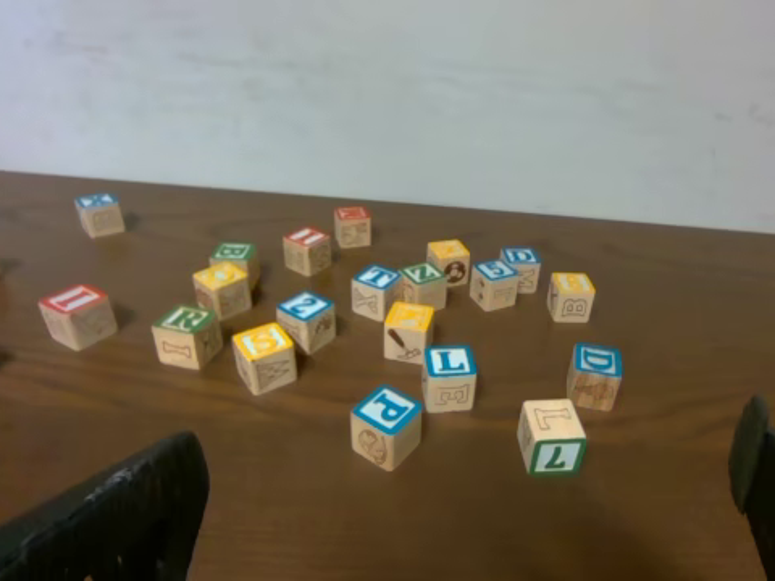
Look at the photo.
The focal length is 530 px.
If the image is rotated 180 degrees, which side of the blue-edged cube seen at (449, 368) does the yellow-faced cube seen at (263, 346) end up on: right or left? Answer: Right.
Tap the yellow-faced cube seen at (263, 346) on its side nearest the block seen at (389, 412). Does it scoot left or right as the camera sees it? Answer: Left.
